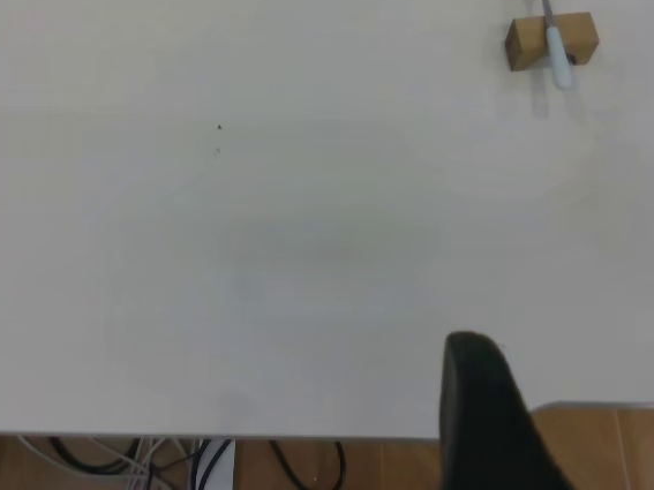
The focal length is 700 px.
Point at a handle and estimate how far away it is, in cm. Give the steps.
Location: (558, 58)
Edges: (551, 25), (565, 89)
Span in pixels = √((565 - 551)² + (89 - 25)²) = 66 px
Physical span ≈ 5.2 cm
Depth = focal length × physical span / span in pixels = 700 × 5.2 / 66 = 55.2 cm
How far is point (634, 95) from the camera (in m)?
0.559
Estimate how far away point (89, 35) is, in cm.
59.8
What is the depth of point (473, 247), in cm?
50.8
